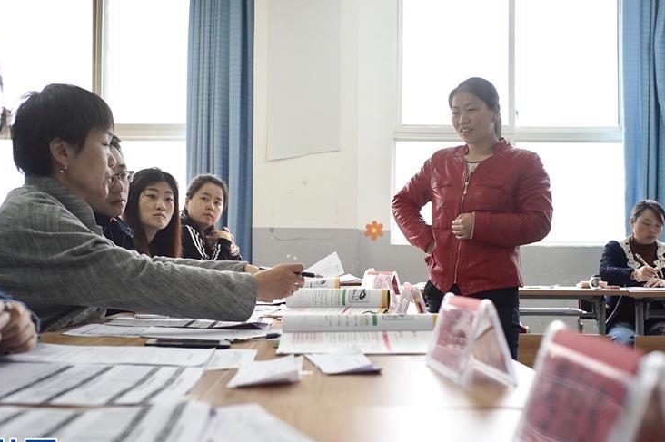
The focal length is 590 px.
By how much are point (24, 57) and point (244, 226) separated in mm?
2080

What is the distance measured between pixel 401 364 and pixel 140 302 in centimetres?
53

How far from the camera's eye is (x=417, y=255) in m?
3.88

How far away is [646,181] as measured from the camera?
3901 mm

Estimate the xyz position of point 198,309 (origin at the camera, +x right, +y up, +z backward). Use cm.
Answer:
(-27, -18, -116)

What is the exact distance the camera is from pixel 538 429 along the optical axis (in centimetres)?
49

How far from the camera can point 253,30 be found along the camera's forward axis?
3814 mm

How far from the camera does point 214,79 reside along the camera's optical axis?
12.6ft

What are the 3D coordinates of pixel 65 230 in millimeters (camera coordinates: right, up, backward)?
(-504, -19, -1100)

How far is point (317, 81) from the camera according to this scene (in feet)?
12.0

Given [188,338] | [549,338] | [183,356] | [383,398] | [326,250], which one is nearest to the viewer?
[549,338]

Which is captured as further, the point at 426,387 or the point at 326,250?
the point at 326,250

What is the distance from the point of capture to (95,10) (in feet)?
13.5

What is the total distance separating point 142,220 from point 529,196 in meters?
1.46

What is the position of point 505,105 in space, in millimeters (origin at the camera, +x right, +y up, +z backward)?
(1201, 799, -4117)

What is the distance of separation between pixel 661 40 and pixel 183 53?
322cm

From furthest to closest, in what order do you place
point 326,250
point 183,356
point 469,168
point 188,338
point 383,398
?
point 326,250, point 469,168, point 188,338, point 183,356, point 383,398

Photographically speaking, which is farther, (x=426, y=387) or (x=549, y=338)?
(x=426, y=387)

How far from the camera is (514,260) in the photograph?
6.29 ft

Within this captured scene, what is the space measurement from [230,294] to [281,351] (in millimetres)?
250

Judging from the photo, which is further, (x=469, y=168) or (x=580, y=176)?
(x=580, y=176)

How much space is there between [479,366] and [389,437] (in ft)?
1.07

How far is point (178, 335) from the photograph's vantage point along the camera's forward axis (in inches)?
45.1
